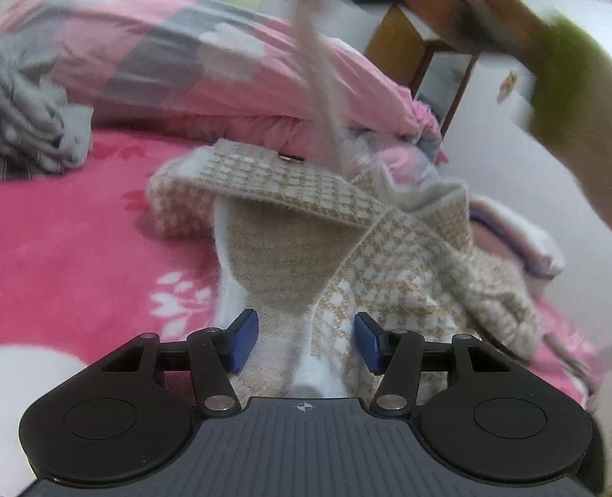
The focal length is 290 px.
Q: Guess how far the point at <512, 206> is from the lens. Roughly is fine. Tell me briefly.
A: The depth of the point at <512, 206> is 1356 millimetres.
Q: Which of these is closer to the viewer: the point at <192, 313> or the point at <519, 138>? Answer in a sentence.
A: Measured from the camera, the closer of the point at <192, 313> and the point at <519, 138> is the point at <192, 313>.
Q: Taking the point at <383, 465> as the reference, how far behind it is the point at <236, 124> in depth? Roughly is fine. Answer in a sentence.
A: The depth of the point at <236, 124> minus the depth of the point at <383, 465> comes out to 498 millimetres.
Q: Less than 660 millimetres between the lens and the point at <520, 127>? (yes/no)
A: No
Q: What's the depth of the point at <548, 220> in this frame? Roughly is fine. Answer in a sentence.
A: The point at <548, 220> appears at a camera distance of 1134 millimetres.
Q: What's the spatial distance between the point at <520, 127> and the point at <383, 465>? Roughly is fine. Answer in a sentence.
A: A string stretched from the point at <520, 127> to the point at <383, 465> would measure 1990 millimetres.
